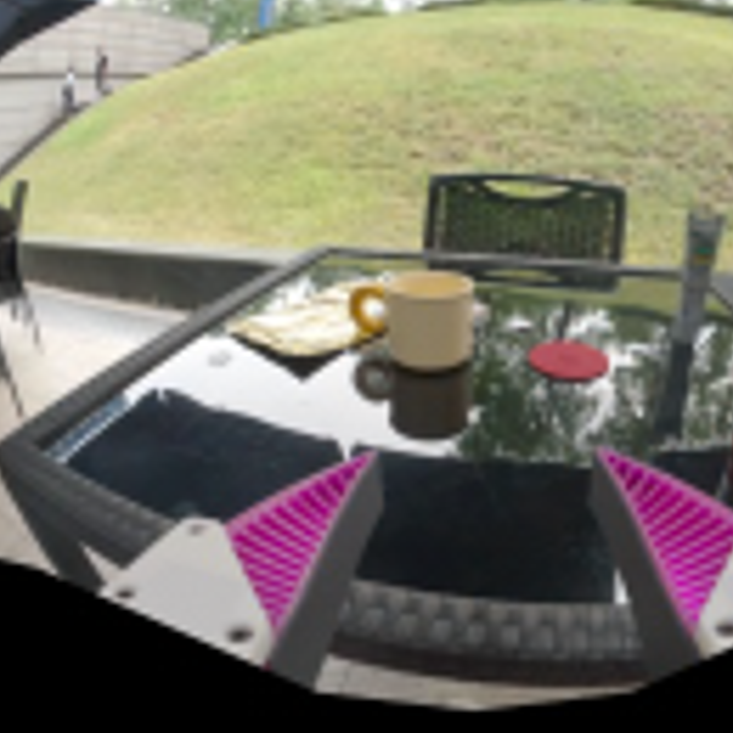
How far from the camera would you say the spot at x=374, y=639 is, in cm? Format: JSON
=> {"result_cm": 22.9}
In this picture, how far from the camera is the spot at x=448, y=589, in cm? Format: JSON
=> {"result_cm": 26.2}
Which is closest to the camera between the spot at x=645, y=121 and the spot at x=436, y=188? Format: JSON
=> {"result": "spot at x=436, y=188"}
Is the distance from the camera to the spot at x=561, y=414 greater than the distance to the spot at x=583, y=132? Format: JSON
=> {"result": false}
